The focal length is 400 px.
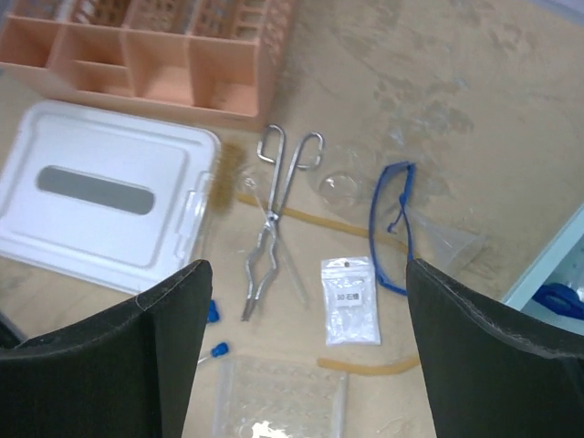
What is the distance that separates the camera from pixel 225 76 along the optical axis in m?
0.51

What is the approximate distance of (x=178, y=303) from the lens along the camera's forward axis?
11.2 centimetres

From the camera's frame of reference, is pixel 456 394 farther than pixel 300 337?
No

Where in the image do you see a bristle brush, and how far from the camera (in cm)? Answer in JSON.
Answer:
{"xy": [229, 175], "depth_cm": 49.4}

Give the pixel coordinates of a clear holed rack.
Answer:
(281, 398)

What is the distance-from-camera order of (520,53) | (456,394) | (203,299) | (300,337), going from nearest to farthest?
(456,394), (203,299), (300,337), (520,53)

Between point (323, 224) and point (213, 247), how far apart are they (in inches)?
5.27

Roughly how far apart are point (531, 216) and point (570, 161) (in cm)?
7.9

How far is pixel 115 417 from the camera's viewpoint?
0.256 feet

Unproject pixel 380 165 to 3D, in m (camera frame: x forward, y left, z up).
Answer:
(0.465, -0.105, 0.063)

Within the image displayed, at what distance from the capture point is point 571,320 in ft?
1.27

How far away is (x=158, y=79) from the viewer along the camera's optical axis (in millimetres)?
516

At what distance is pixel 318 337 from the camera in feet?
1.42

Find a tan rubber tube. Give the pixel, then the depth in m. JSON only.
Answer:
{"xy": [370, 370], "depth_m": 0.414}

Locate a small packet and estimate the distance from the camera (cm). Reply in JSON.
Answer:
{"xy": [349, 299], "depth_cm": 43.0}

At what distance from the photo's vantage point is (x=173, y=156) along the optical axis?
1.641ft

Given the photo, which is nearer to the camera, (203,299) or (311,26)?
(203,299)

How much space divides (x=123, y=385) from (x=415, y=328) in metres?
0.09

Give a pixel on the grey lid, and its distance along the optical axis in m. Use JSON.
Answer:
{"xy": [91, 206], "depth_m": 0.505}

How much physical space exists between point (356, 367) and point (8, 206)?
482mm

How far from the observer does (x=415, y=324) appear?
0.437ft

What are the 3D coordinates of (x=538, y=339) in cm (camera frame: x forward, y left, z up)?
(7.1, -4.6, -2.3)
